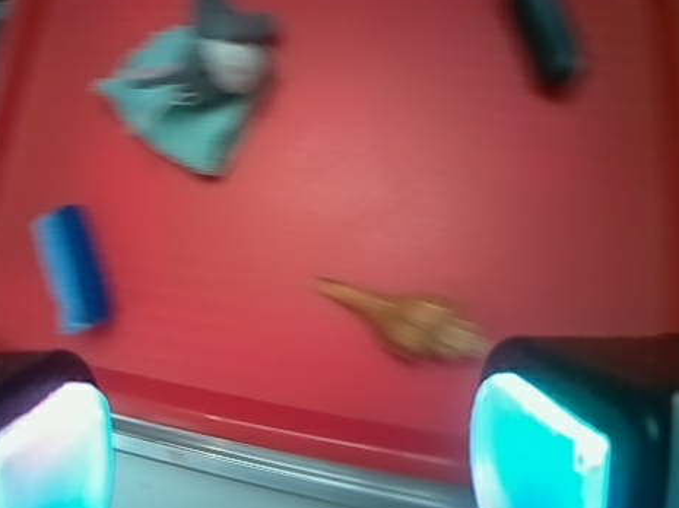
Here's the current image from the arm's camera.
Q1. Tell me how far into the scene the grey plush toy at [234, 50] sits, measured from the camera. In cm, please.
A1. approx. 31.3 cm

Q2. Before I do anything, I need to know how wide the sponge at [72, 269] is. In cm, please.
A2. approx. 3.2 cm

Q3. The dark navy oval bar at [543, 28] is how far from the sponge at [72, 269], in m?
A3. approx. 0.330 m

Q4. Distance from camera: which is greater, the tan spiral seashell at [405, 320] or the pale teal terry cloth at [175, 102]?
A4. the pale teal terry cloth

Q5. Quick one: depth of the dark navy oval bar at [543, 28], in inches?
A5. approx. 11.3 in

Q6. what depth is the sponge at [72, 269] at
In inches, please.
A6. approx. 11.9 in

